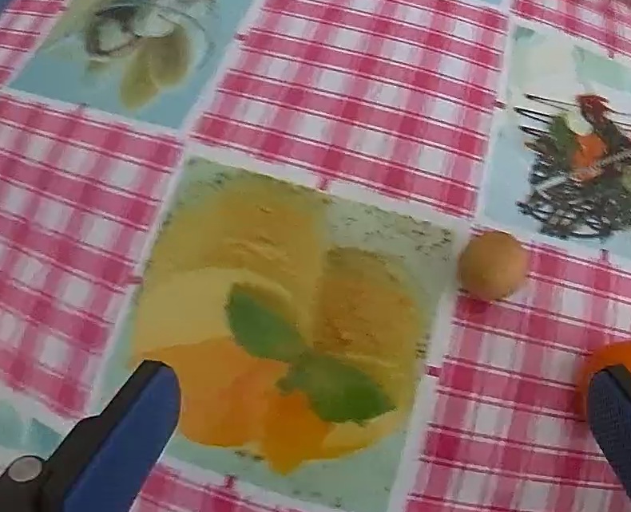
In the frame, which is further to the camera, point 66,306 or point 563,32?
point 563,32

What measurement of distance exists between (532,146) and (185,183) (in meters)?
0.154

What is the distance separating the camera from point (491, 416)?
0.169 metres

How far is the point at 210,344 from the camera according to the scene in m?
0.179

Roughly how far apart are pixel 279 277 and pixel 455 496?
106 millimetres

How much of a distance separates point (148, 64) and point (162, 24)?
0.028 metres

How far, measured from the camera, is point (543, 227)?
0.191 m

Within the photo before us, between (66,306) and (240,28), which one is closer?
(66,306)

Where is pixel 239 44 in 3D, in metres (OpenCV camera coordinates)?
(-0.039, -0.102, 0.221)

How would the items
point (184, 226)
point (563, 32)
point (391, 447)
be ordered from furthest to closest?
point (563, 32) → point (184, 226) → point (391, 447)

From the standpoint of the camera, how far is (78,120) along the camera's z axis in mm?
209

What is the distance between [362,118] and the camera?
8.16 inches

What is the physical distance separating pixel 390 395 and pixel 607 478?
0.098 m

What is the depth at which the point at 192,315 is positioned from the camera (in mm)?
182

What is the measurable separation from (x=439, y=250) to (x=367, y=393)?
62mm

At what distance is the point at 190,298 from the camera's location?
0.605 feet

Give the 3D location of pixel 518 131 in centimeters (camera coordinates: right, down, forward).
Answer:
(9.2, -5.7, 20.5)

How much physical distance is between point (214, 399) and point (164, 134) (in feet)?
0.374

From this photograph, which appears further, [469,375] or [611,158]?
[611,158]

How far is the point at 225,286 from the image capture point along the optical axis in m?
0.186

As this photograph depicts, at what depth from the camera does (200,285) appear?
18.6 cm

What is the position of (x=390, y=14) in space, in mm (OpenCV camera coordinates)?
(36, -123, 226)

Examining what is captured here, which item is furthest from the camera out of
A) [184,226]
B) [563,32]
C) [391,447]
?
[563,32]
